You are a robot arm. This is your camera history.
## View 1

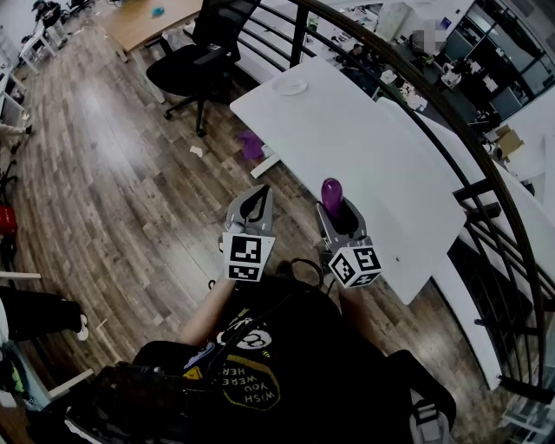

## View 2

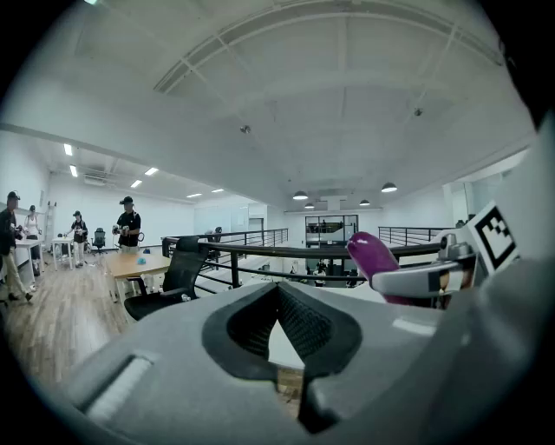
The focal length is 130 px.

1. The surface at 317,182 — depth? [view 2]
3.18 metres
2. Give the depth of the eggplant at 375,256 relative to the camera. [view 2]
0.15 metres
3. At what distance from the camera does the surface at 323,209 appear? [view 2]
4.01 metres
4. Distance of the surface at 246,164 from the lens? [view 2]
2.13 metres
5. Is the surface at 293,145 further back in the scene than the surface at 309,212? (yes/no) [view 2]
No
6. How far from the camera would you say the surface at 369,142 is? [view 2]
1.69 metres
